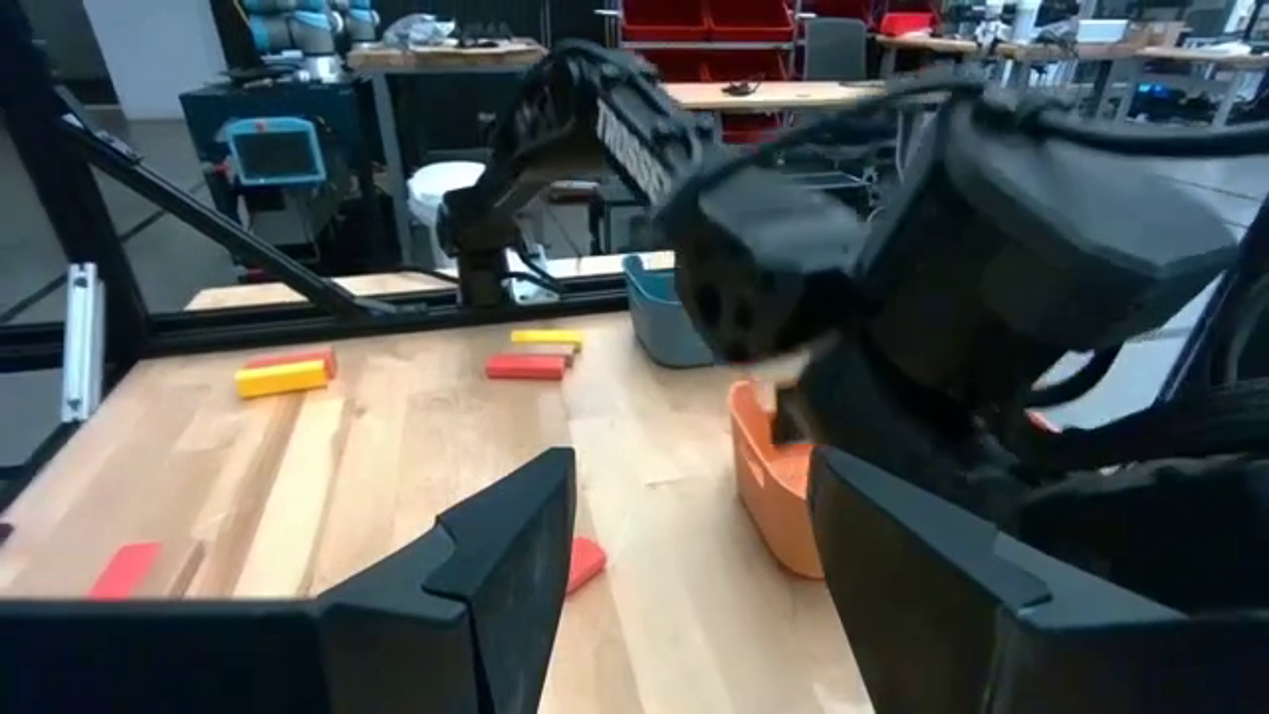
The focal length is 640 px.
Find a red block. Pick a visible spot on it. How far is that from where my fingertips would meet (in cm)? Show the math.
Where the fingertips would meet: at (700, 469), depth ≈ 10.9 cm
Red block: at (508, 365), depth ≈ 62.5 cm
Ahead = object depth − fingertip depth = 62.5 − 10.9 = 51.6 cm
Right of the fingertips ≈ -13.7 cm
Down from the fingertips ≈ -1.3 cm
Distance = √(ahead² + right² + down²) = √(51.6² + (-13.7)² + (-1.3)²) = 53.4 cm
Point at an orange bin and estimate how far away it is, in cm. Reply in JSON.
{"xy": [782, 504], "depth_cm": 38.5}
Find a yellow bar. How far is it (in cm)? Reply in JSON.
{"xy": [288, 377], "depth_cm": 59.4}
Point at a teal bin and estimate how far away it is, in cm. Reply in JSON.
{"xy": [667, 336], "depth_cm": 62.7}
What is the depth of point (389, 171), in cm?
269.4
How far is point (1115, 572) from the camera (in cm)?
16.2
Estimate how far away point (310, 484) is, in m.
0.489
